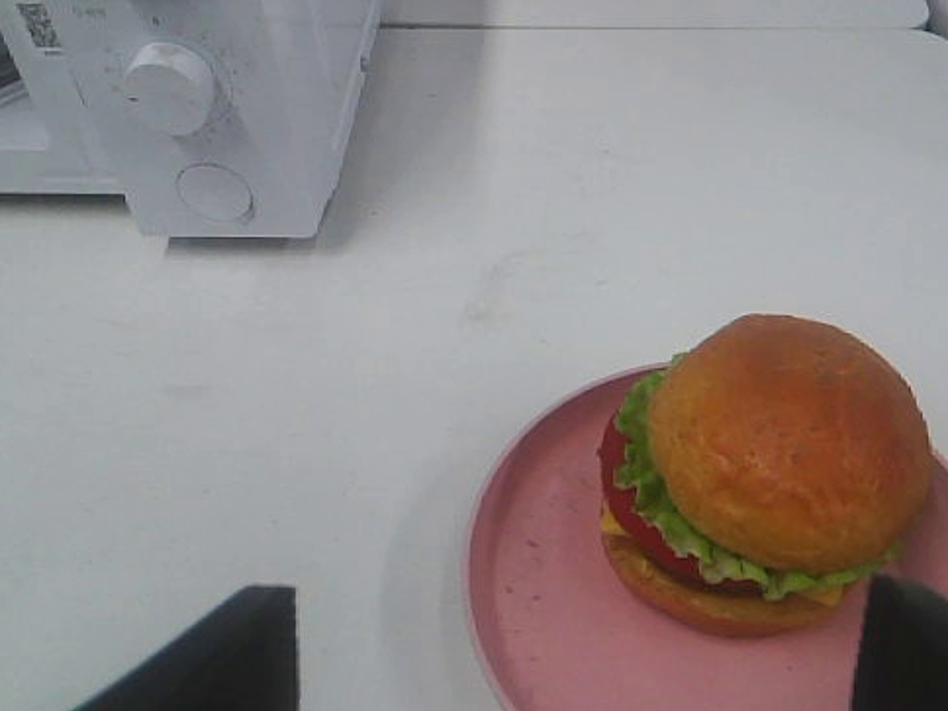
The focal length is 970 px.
If the picture were rotated 270 degrees clockwise, would the round button located at (x=214, y=190) appear above or below the burger?
a: below
b: above
=> a
Which way should the wrist shift in the image, left or right, to go from hovering above the burger to hovering above the round button located at (x=214, y=190)?
a: right
b: left
=> b
Which item needs only a narrow doorway for the arm to carry it through, the burger or the round button located at (x=214, y=190)?
a: the burger
b: the round button
=> b
Would the round button located at (x=214, y=190) need a longer hook than the burger to pull it in to the camera?
a: yes
b: no
=> a
If a claw at its widest opening fit the round button located at (x=214, y=190) with no room to spare, could it pick up the burger?
a: no
b: yes
=> a
